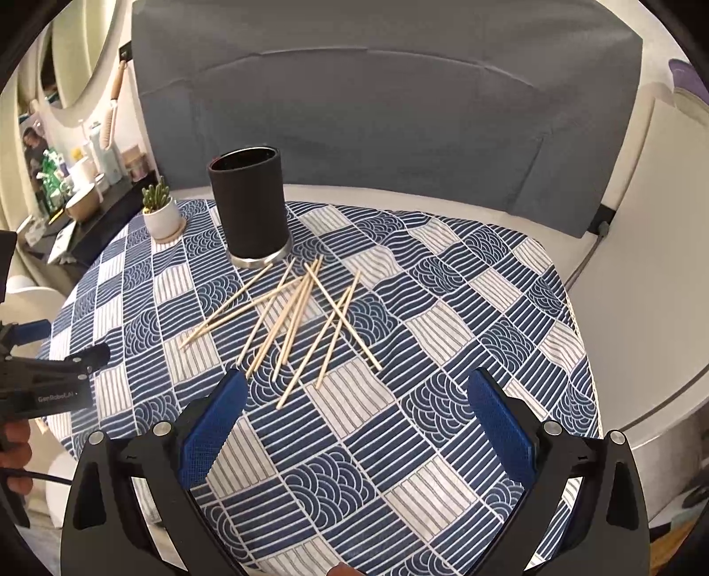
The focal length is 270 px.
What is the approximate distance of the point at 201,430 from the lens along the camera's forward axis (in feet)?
0.222

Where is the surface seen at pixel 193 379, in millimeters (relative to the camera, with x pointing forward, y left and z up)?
(282, 195, -104)

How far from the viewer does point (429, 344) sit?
1.081 ft

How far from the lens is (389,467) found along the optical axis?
233mm

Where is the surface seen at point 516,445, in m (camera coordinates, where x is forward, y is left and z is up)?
(0.065, -0.051, -0.047)

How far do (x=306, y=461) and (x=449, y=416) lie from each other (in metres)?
0.161

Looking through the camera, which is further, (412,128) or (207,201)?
(207,201)

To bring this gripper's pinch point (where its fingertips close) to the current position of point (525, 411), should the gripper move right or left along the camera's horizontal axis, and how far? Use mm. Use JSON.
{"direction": "right", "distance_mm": 57}

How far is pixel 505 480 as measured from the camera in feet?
0.698

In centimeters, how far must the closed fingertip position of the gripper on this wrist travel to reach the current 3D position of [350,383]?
17.6

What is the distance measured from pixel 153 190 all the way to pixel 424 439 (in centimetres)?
60.1

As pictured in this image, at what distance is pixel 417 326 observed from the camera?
34.5 cm

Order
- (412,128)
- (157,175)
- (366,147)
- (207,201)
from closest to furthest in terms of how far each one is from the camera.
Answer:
(412,128)
(366,147)
(207,201)
(157,175)

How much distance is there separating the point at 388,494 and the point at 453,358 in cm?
18.1

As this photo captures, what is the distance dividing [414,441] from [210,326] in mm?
287

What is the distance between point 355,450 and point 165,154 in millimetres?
789

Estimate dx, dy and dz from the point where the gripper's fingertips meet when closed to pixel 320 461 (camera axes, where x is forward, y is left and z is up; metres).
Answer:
(0.105, 0.034, -0.130)

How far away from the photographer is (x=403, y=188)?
55.2cm

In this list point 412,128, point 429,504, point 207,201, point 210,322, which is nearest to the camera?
point 429,504

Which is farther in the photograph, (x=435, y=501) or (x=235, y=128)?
(x=235, y=128)

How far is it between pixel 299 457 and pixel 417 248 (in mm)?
359

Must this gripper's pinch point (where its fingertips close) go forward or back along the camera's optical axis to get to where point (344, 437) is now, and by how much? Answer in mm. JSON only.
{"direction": "forward", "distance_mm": 125}

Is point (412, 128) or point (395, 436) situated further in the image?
point (412, 128)

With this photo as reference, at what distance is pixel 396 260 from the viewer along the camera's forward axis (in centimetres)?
43.1

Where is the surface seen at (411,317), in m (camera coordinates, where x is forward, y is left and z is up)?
(0.353, -0.076, -0.031)

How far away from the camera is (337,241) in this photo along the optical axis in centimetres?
45.6

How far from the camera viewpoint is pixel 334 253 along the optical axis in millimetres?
437
